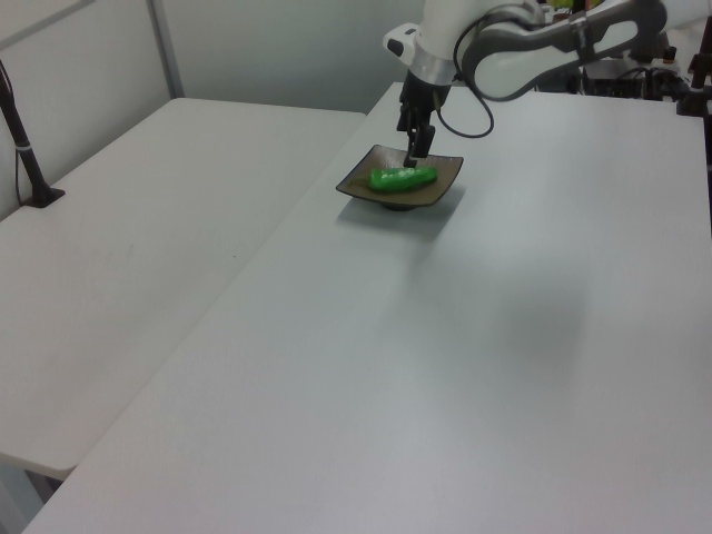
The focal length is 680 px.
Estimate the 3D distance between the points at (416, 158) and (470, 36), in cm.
23.1
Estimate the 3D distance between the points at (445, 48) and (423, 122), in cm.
13.4
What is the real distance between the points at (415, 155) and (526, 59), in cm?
27.7
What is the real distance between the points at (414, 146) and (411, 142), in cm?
2.3
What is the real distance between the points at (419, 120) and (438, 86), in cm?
6.3
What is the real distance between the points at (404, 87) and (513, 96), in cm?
21.8
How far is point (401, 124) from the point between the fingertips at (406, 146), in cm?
4.6
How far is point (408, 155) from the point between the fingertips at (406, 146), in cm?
5.7
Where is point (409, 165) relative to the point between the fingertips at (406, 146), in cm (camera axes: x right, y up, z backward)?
0.3, -4.0, 4.1
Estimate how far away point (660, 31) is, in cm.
85.9
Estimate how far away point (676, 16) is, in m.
0.851
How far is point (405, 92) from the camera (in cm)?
109.6
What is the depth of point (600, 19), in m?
0.848
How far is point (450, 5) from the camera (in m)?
0.947
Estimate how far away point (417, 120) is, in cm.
110.9
